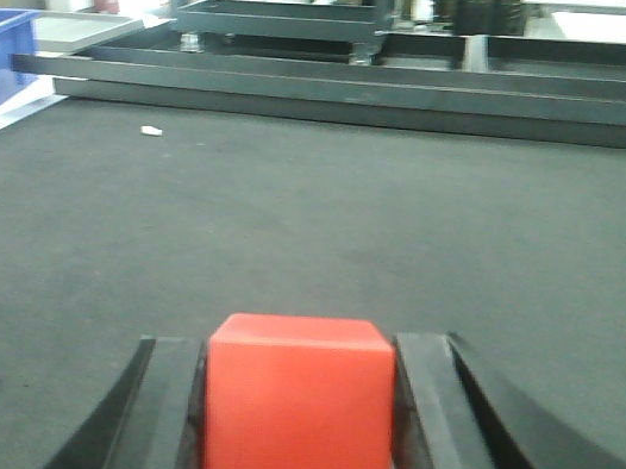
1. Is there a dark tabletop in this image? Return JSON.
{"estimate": true}
